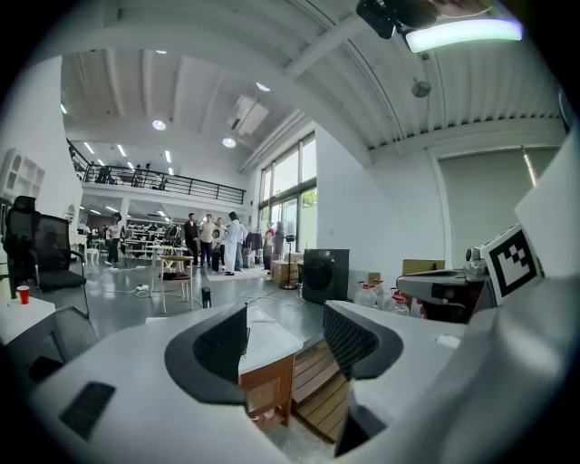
> Depth of the counter @ (273, 342) from the viewer (feet)? Number only.
1.5
